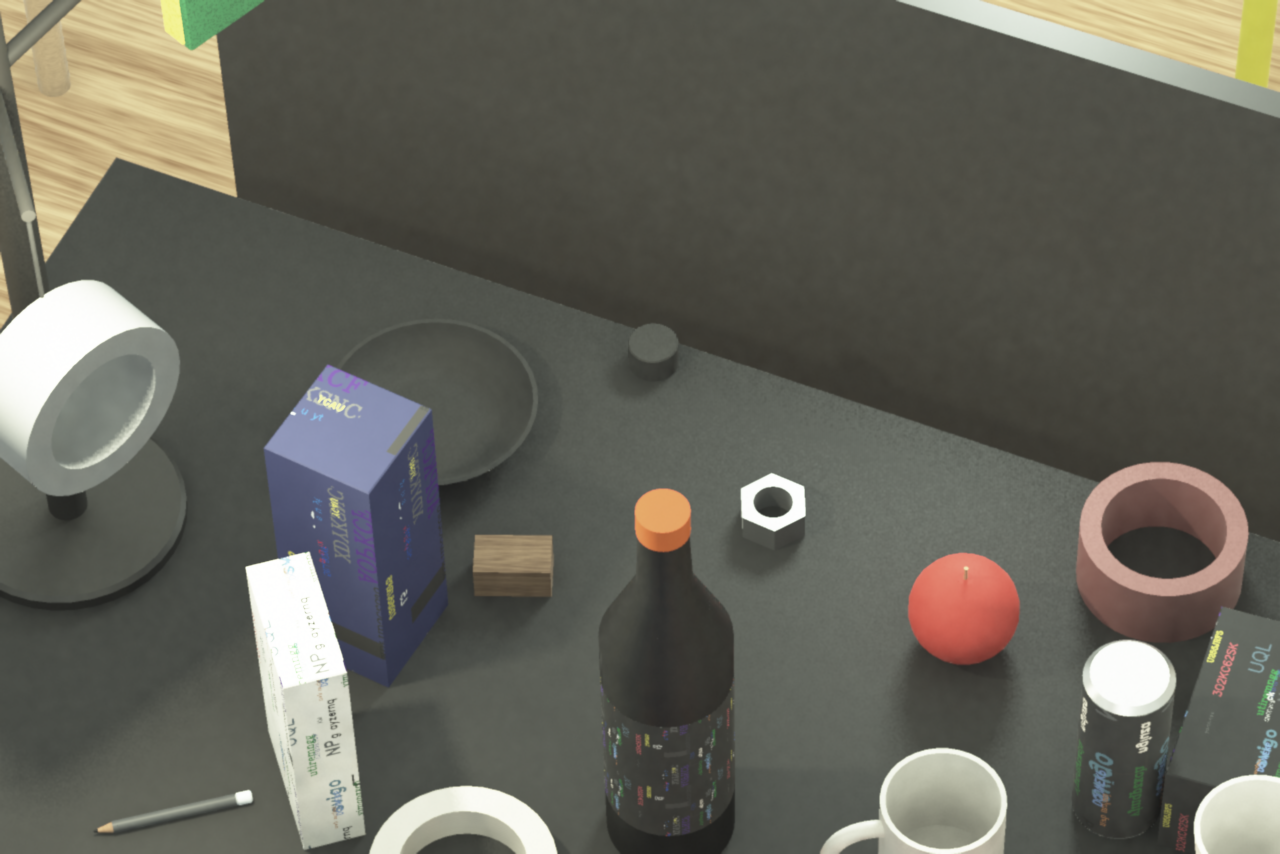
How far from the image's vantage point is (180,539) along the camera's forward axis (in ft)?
9.909

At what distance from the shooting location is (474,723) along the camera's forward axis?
2.935 meters

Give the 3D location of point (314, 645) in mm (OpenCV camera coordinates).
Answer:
(-184, 124, 2768)

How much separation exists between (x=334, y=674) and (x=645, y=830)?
0.703 ft

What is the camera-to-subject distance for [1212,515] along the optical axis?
9.777ft

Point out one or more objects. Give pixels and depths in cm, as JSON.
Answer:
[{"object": "cylinder", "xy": [653, 352], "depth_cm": 308.4}, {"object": "pen", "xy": [177, 812], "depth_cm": 289.2}]

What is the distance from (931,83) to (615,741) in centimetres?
52.7

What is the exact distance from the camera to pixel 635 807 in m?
2.821

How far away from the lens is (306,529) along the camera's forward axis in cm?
286.6

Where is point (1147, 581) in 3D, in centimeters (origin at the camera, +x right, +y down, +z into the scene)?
(30.4, 9.3, 293.1)

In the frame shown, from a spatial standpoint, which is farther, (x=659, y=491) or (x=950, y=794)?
(x=950, y=794)

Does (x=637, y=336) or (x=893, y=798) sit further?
(x=637, y=336)

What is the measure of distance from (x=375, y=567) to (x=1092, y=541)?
17.23 inches

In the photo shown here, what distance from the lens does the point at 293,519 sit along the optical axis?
2865 mm

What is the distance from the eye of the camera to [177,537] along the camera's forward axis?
3013 mm

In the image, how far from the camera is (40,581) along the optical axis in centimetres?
299.0

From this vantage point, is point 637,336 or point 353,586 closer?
point 353,586

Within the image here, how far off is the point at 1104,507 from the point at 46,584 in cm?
64.6
